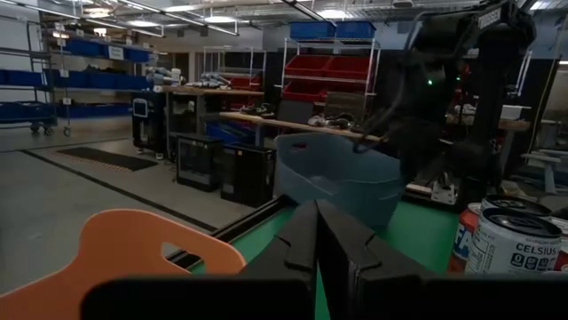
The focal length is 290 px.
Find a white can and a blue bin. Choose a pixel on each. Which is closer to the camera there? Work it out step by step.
White can: pixel (516, 240), depth ≈ 29.3 cm
Blue bin: pixel (304, 29), depth ≈ 354.6 cm
Comparison: 29.3 < 354.6
Closer: white can
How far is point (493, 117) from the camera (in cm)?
59.9
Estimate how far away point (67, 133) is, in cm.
437.9
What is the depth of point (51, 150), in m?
3.802
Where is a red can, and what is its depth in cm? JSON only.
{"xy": [470, 214], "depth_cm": 35.9}
